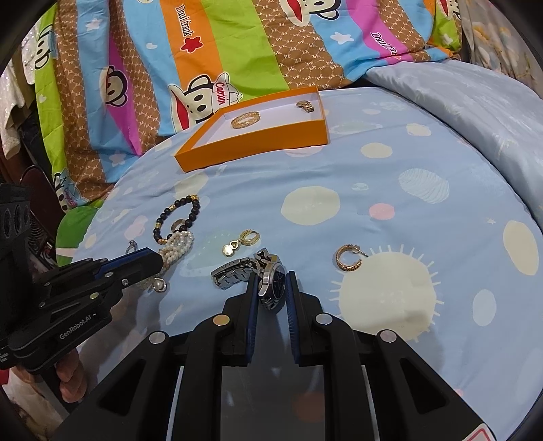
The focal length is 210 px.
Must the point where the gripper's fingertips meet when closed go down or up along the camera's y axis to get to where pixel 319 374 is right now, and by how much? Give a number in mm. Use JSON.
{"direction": "down", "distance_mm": 40}

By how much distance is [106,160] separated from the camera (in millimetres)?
518

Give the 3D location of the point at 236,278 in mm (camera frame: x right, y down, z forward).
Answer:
(-24, 33, 136)

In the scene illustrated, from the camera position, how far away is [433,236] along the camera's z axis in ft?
0.374

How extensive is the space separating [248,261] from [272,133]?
0.525 feet

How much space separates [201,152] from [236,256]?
16.9cm

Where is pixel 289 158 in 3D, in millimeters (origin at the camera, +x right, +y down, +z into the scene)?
(18, -77, 221)

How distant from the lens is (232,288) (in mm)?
138

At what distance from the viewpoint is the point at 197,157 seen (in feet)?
0.852

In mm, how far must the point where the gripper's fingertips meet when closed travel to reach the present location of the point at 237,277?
26

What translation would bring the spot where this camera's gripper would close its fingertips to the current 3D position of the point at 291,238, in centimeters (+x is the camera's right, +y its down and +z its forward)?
(1.2, -2.9, 2.2)

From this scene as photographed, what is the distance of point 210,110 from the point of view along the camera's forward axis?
474mm

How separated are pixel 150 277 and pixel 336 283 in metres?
0.150

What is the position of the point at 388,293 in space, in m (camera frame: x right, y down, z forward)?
(0.067, 0.038, 0.104)

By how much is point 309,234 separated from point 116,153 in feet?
2.421

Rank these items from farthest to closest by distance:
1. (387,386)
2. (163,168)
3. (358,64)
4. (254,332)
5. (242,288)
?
(358,64), (163,168), (242,288), (254,332), (387,386)

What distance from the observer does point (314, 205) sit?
165 millimetres

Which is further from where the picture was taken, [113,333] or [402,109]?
[402,109]

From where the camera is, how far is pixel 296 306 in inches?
3.23

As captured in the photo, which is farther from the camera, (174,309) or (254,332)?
(174,309)

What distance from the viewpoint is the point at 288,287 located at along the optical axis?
98 millimetres

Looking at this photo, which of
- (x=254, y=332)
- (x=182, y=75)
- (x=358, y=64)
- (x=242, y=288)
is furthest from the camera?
(x=182, y=75)

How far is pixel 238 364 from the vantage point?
61 mm

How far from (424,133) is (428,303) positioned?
0.705 ft

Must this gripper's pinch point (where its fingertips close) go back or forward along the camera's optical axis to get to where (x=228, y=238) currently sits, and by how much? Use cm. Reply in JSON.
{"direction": "forward", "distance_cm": 4.1}

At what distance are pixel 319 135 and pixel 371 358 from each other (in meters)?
0.217

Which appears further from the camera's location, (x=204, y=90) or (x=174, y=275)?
(x=204, y=90)
